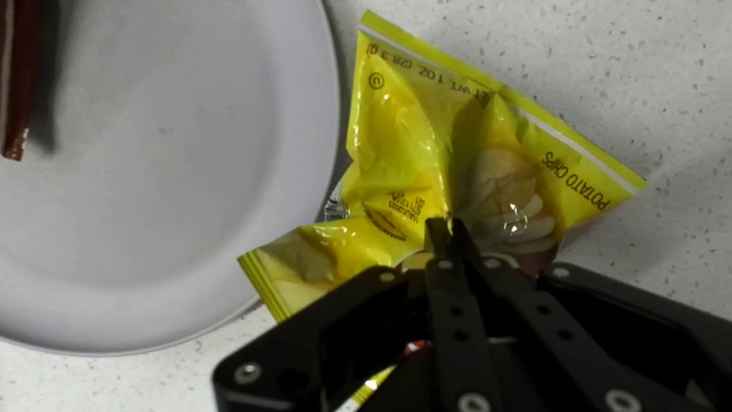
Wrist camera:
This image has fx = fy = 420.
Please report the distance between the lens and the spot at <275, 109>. The range from the camera to the spot at <275, 109> is 0.209 m.
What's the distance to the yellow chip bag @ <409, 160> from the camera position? The yellow chip bag @ <409, 160> is at a depth of 0.165 m.
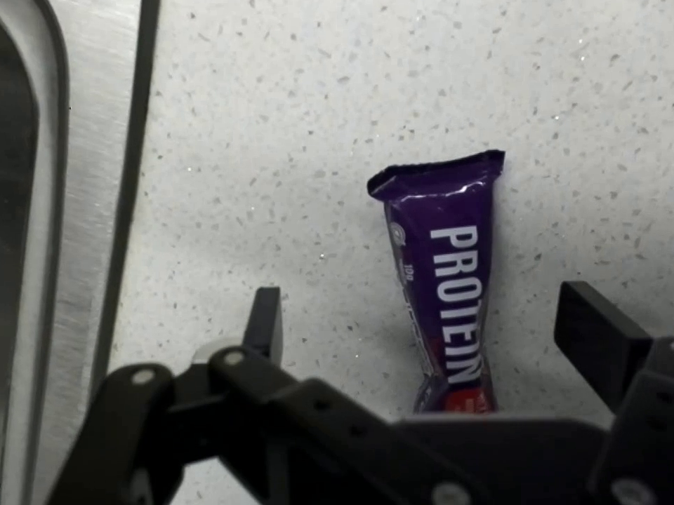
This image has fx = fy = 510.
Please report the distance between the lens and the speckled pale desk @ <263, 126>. The range from the camera to the speckled pale desk @ <263, 126> is 0.203 m.
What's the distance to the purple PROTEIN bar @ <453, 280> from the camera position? The purple PROTEIN bar @ <453, 280> is at a depth of 0.184 m.
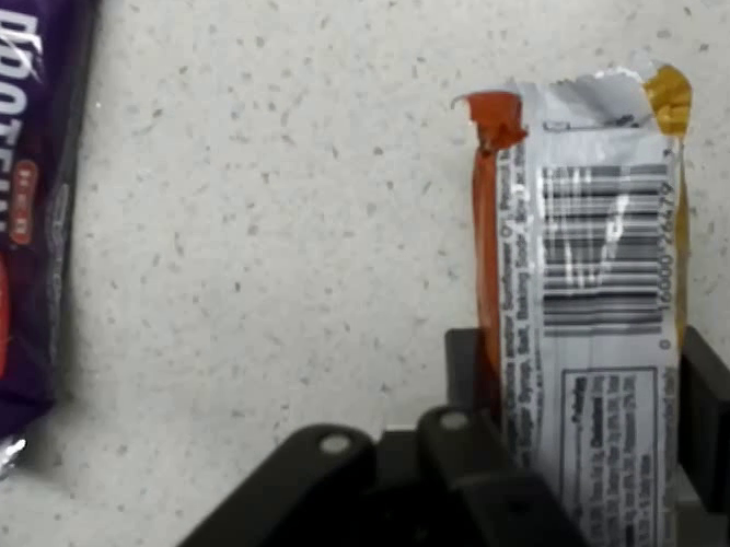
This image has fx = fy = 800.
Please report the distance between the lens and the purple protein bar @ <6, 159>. The range from the camera to the purple protein bar @ <6, 159> is 0.209 m.
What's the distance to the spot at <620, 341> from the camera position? The spot at <620, 341> is at a depth of 0.143 m.
